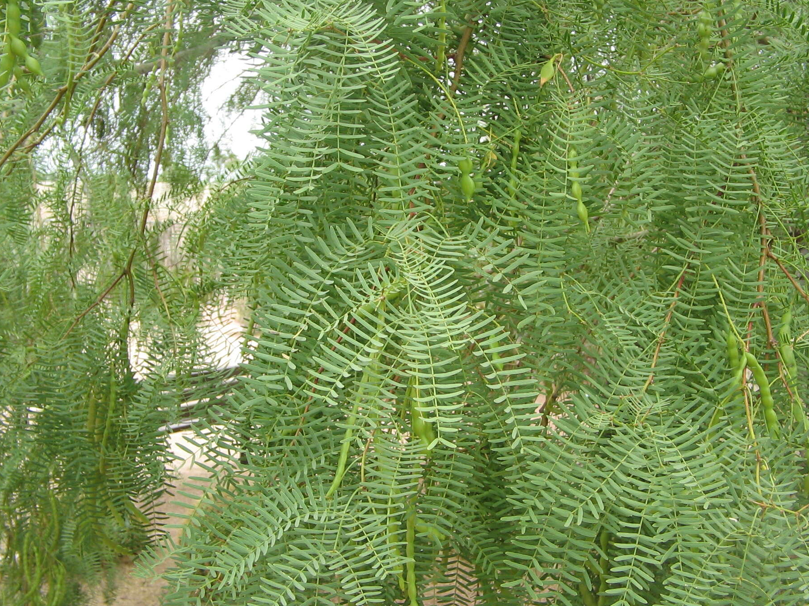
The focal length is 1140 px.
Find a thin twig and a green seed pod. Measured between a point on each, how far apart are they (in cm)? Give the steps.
Thin twig: pixel (664, 329), depth ~ 85.0 cm
Green seed pod: pixel (764, 394), depth ~ 84.2 cm
Offset across the image ~ 8.7 cm
Depth offset = 85.0 - 84.2 = 0.8 cm
Straight-line distance = sqrt(offset across the image**2 + depth offset**2) = sqrt(8.7**2 + 0.8**2) = 8.7 cm
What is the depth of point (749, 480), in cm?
80.0
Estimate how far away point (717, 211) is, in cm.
85.6
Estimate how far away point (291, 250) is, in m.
0.819
